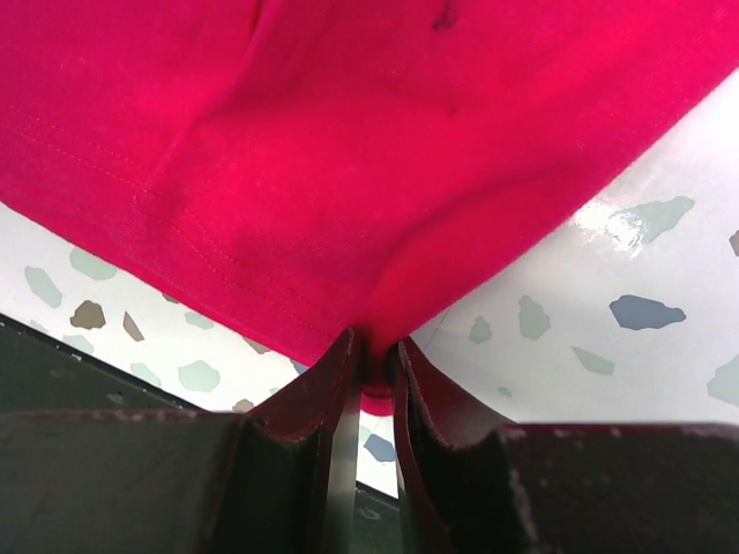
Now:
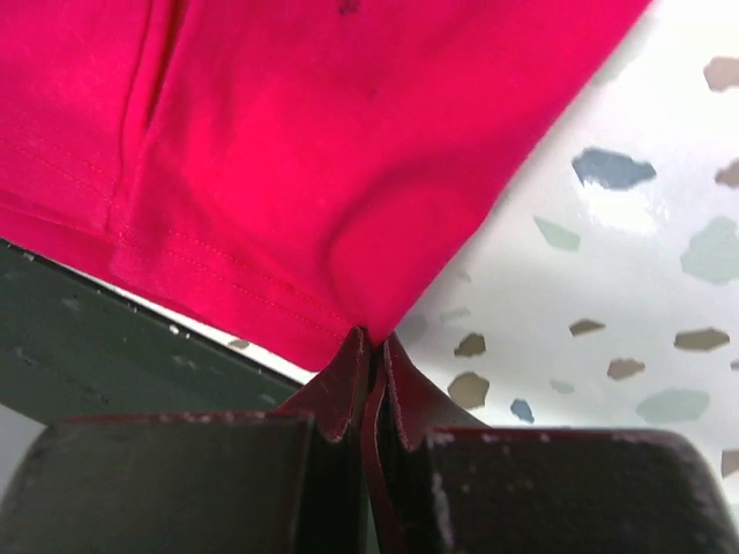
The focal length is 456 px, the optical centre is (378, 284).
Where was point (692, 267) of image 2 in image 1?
[717, 392]
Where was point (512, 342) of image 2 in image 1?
hidden
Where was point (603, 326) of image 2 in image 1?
hidden
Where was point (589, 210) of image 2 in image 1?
[624, 343]
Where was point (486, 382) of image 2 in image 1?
hidden
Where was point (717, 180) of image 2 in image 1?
out of view
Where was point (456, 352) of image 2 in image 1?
hidden
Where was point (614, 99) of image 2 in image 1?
[650, 258]
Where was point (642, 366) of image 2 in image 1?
hidden
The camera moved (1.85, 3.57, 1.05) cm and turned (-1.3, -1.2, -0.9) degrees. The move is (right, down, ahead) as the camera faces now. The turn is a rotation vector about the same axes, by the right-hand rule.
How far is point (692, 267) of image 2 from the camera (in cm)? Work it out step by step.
Match in image 1: (717, 392)
Lens distortion: small
Without the rotation = (717, 392) rotated by (1.3, 1.2, 0.9) degrees = (729, 388)
Disparity in y = 388 − 267 = 121 px
Pixels from centre = 388 − 284 = 104 px
Depth = (focal length × move down − pixels from centre × move ahead) / disparity = (456 × 3.57 − 104 × 1.05) / 121 = (1627.92 − 109.2) / 121 = 1518.72 / 121 = 12.6 cm
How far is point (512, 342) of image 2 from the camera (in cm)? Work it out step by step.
Match in image 1: hidden, so can't triangulate
Estimated depth ≈ 15.0 cm
